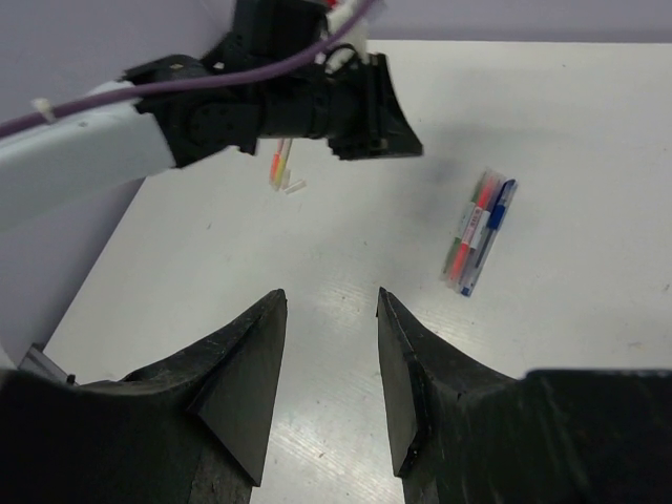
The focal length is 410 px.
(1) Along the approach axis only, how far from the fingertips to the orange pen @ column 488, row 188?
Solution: Roughly 29.5 cm ahead of the tips.
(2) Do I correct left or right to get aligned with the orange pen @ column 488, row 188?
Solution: Confirmed: right.
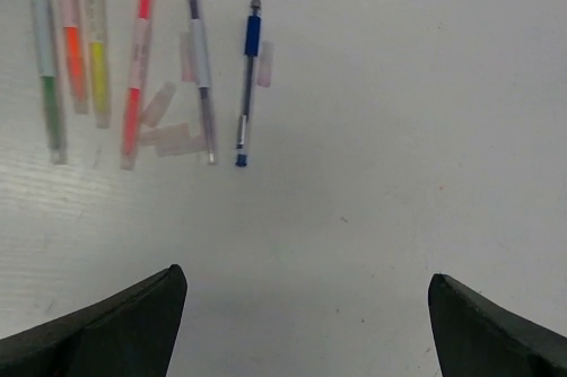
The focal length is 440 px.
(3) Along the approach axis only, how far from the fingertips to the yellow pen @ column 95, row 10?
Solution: Roughly 20.9 cm ahead of the tips.
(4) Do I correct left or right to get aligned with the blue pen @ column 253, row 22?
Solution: Confirmed: left.
